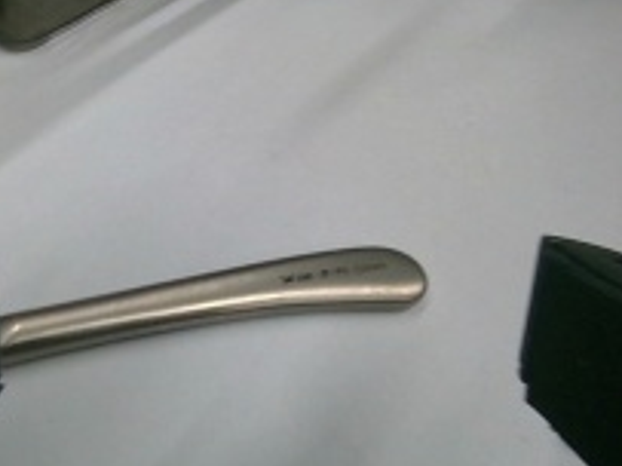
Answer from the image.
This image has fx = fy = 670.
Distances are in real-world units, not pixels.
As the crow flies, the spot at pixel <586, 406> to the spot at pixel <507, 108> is 18.0 centimeters.
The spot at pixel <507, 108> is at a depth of 25.0 centimeters.
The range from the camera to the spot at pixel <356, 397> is 16.2 centimeters.
